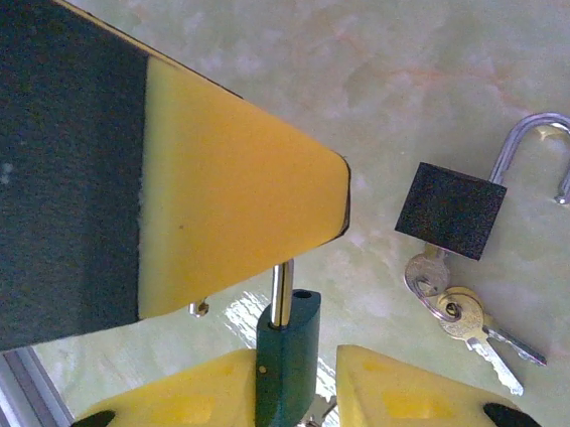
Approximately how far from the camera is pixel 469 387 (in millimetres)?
68

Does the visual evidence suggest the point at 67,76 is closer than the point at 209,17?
Yes

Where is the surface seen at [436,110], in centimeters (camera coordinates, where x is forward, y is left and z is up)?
(15.8, -6.2, 4.2)

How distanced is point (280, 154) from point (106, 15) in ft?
0.846

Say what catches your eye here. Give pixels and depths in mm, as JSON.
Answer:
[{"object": "black padlock", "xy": [449, 209], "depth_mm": 140}, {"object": "spare keys", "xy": [469, 322], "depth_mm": 143}, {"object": "green padlock", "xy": [286, 368], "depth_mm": 81}, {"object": "bench", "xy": [449, 60], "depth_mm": 158}]

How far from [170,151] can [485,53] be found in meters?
0.149

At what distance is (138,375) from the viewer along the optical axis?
0.690 ft

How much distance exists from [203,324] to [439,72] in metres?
0.158

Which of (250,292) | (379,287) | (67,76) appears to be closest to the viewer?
(67,76)

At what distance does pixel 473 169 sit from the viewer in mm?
149

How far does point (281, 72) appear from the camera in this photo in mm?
192

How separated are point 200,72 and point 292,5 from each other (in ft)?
0.197

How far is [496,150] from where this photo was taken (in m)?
0.147

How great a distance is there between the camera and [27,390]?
0.830 feet

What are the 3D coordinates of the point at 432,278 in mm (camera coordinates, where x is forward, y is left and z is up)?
(149, -56, -25)

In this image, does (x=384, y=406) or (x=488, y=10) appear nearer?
(x=384, y=406)

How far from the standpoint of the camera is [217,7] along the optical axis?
0.216 meters

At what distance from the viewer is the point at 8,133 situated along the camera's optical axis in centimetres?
4.9
